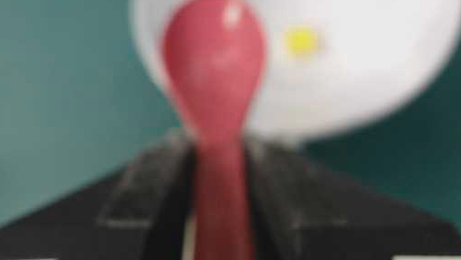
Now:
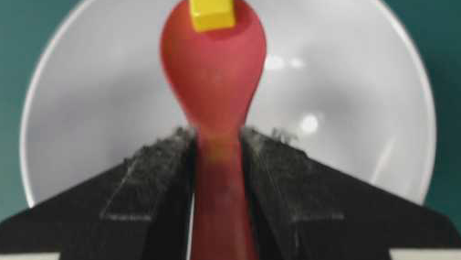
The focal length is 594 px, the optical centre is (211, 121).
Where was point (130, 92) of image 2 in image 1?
out of view
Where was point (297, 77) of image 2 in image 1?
out of view
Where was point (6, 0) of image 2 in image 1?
out of view
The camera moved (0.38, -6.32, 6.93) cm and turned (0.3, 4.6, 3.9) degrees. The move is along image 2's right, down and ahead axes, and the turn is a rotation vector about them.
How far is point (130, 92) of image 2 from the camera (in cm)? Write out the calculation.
Same point in image 1: out of view, so can't triangulate
Estimated depth ≈ 26.3 cm
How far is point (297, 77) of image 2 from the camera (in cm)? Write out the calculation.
Same point in image 1: out of view, so can't triangulate
Estimated depth ≈ 26.6 cm
